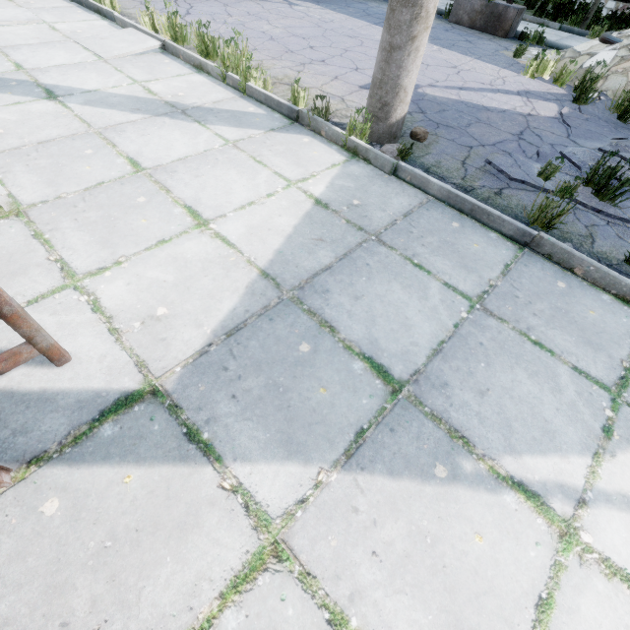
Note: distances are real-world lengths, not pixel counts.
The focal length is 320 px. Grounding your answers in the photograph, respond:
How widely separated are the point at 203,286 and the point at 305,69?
16.2ft

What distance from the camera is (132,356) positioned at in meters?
1.83

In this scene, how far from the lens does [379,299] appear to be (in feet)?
7.53

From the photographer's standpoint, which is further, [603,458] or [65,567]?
[603,458]

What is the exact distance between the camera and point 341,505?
148 cm

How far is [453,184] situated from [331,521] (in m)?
3.39

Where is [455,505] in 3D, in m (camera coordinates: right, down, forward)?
(0.68, 0.93, 1.53)

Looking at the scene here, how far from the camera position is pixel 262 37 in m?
6.06

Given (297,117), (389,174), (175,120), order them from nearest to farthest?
(389,174), (175,120), (297,117)

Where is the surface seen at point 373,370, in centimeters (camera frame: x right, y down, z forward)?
(36, 34, 194)

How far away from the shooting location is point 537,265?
8.94ft

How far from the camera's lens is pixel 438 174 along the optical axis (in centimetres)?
352

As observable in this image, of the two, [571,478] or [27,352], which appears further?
[571,478]

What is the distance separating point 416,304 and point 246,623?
6.40ft

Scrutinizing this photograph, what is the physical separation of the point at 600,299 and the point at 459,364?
5.04ft

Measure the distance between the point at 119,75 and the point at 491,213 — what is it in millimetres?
5054

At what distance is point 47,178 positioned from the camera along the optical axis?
2.75 meters

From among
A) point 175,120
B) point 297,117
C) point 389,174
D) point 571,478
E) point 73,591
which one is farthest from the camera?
point 297,117

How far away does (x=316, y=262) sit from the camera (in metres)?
2.46

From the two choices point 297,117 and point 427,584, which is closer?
point 427,584

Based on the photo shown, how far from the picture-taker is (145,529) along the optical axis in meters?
1.36

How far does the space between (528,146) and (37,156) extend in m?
5.67

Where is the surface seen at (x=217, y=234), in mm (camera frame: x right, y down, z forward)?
(-789, -646, 2537)
